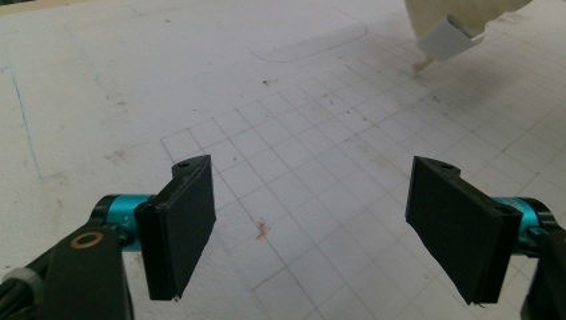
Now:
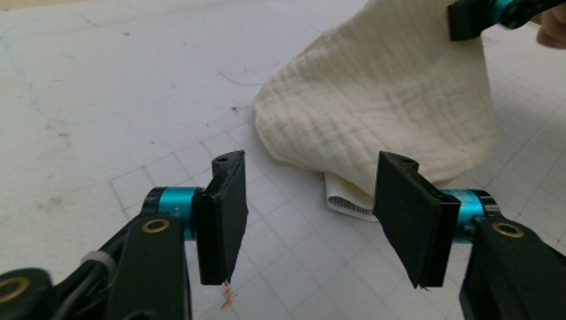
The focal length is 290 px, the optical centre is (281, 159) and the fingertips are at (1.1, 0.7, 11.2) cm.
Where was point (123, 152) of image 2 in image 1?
[170, 117]
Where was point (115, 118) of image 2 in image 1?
[162, 90]
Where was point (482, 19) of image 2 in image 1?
out of view
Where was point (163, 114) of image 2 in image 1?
[202, 86]
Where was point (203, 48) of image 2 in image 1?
[235, 31]
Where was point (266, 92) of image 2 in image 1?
[293, 68]
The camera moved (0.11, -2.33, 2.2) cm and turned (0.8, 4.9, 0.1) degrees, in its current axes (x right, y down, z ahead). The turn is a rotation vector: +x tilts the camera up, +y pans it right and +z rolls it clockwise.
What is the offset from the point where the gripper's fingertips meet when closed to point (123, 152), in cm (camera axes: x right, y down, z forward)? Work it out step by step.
In image 1: (170, 117)
Lens distortion: small
With the camera's turn undone = (170, 117) rotated by (-0.8, -4.9, -0.1) degrees = (141, 120)
Parallax in y = 120 - 152 = -32 px
Pixels from centre = 120 - 159 = -39 px
Depth = (focal length * move down - pixels from centre * move ahead) / parallax = (290 * (-2.33) - (-39) * 2.2) / (-32) = (-675.7 - (-85.8)) / (-32) = -589.9 / (-32) = 18.4 cm
Right of the camera = (x - centre x) * depth / focal length = (123 - 281) * 18.4 / 290 = -10.0 cm
Down from the camera = (y - centre y) * depth / focal length = (152 - 159) * 18.4 / 290 = -0.4 cm
Offset = (right, down, depth) - fingertips = (-10.0, -0.4, 18.4) - (1.1, 0.7, 11.2) = (-11.1, -1.1, 7.2) cm
Between the fingers? no
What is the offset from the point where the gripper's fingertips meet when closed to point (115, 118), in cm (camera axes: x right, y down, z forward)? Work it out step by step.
In image 1: (162, 90)
Lens distortion: small
With the camera's turn undone = (162, 90) rotated by (-0.8, -4.9, -0.1) degrees = (132, 92)
Parallax in y = 92 - 118 = -26 px
Pixels from centre = 92 - 159 = -67 px
Depth = (focal length * move down - pixels from centre * move ahead) / parallax = (290 * (-2.33) - (-67) * 2.2) / (-26) = (-675.7 - (-147.4)) / (-26) = -528.3 / (-26) = 20.3 cm
Right of the camera = (x - centre x) * depth / focal length = (115 - 281) * 20.3 / 290 = -11.6 cm
Down from the camera = (y - centre y) * depth / focal length = (118 - 159) * 20.3 / 290 = -2.9 cm
Offset = (right, down, depth) - fingertips = (-11.6, -2.9, 20.3) - (1.1, 0.7, 11.2) = (-12.7, -3.6, 9.1) cm
Between the fingers? no
